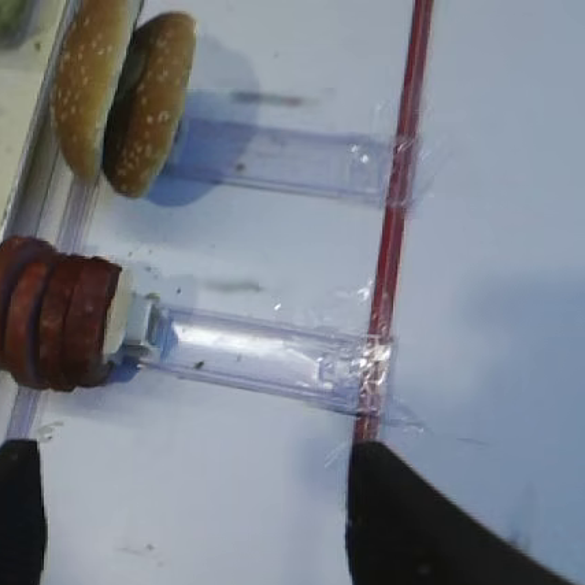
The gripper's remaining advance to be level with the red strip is 29.3 cm.
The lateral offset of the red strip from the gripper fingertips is 12.2 cm right.
